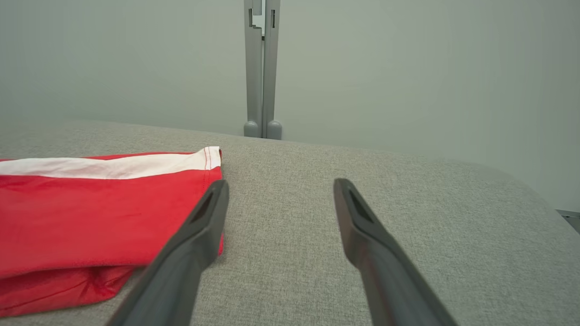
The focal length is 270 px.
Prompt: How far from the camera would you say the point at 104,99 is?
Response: 27.5 inches.

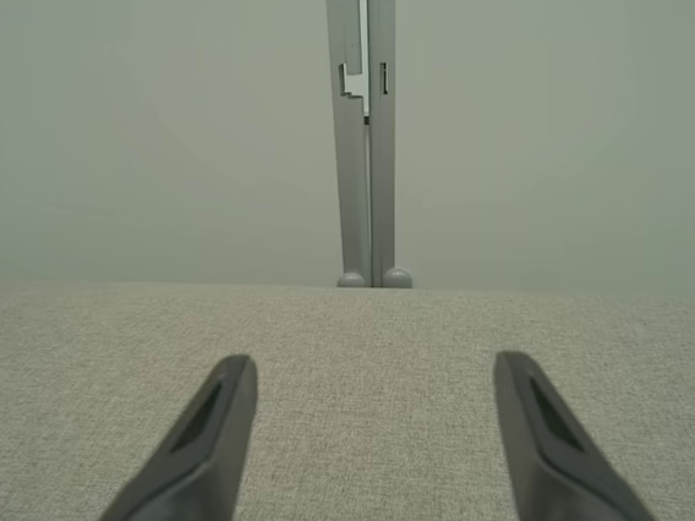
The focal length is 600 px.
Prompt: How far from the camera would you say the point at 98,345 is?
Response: 15.6 inches.

